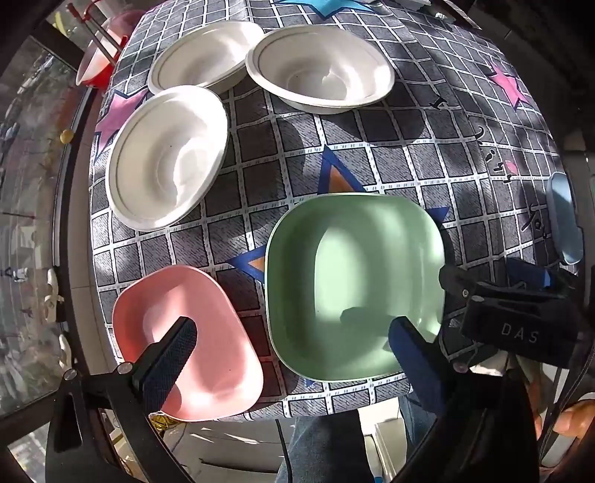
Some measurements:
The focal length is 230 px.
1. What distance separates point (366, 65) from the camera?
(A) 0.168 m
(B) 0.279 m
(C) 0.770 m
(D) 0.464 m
A
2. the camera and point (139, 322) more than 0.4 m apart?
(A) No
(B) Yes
A
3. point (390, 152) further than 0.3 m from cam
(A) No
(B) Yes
A
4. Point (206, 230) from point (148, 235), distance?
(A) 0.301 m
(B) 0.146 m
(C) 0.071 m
C
